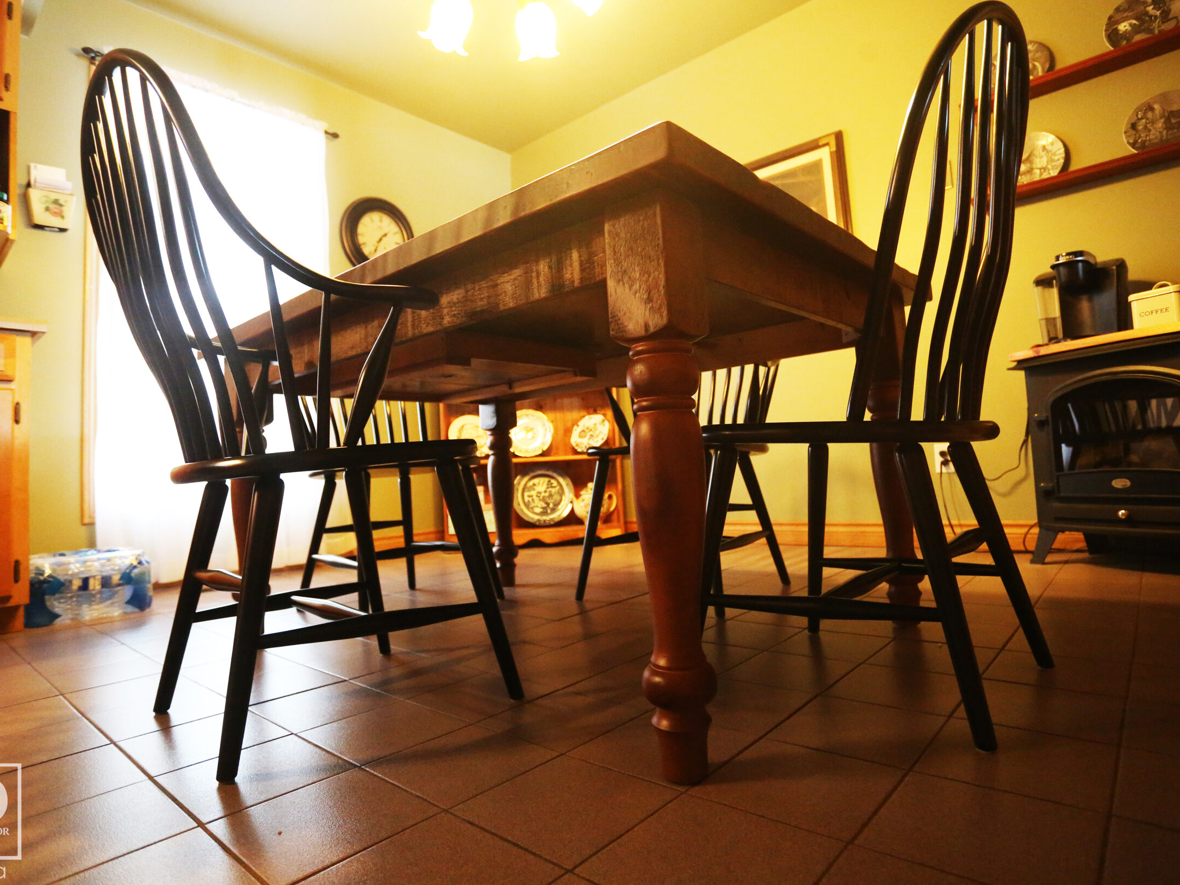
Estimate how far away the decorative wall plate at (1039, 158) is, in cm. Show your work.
Edges: (1039, 131), (1039, 179)
Real size ≈ 19.4 cm
Size in pixels = 179 − 131 = 48 px
Focal length ≈ 660 px
Depth = focal length × real size / size in pixels = 660 × 19.4 / 48 = 266.7 cm
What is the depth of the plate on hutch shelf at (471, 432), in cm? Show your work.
Edges: (476, 414), (476, 455)
Real size ≈ 23.1 cm
Size in pixels = 455 − 414 = 41 px
Depth = focal length × real size / size in pixels = 660 × 23.1 / 41 = 371.9 cm
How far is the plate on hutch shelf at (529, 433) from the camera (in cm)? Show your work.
Edges: (530, 408), (530, 456)
Real size ≈ 26.3 cm
Size in pixels = 456 − 408 = 48 px
Depth = focal length × real size / size in pixels = 660 × 26.3 / 48 = 361.6 cm
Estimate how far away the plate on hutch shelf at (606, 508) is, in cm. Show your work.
Edges: (573, 502), (616, 502)
Real size ≈ 24.6 cm
Size in pixels = 616 − 573 = 43 px
Depth = focal length × real size / size in pixels = 660 × 24.6 / 43 = 377.6 cm
